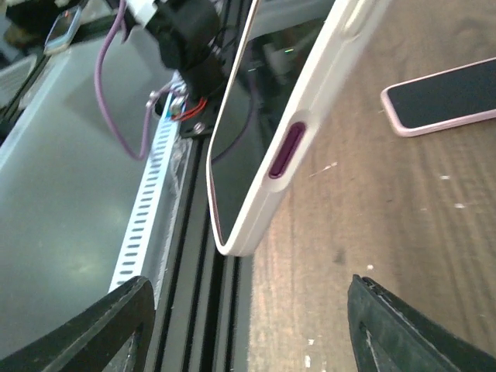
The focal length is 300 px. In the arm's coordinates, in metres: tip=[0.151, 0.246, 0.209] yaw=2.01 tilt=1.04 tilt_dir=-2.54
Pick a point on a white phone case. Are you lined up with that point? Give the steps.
White phone case: pixel (352, 21)
Where the gripper would land, going straight down: (312, 351)
Gap right in the image: about 0.038 m
Gap up in the image: about 0.045 m
Image right, in the arm's axes = (cos(yaw), sin(yaw)) = (cos(2.01), sin(2.01)) = (-0.425, 0.905)
Image up, in the arm's axes = (-sin(yaw), cos(yaw)) = (-0.905, -0.425)
Move = gap right * image right + gap up * image up = 0.038 * (-0.425, 0.905) + 0.045 * (-0.905, -0.425) = (-0.057, 0.015) m
Goal = tip + move = (0.151, 0.246) + (-0.057, 0.015) = (0.094, 0.261) m
Length of the move = sqrt((-0.057)^2 + 0.015^2) = 0.059 m
Lined up (within 0.02 m)? 0.059 >= 0.02, so no
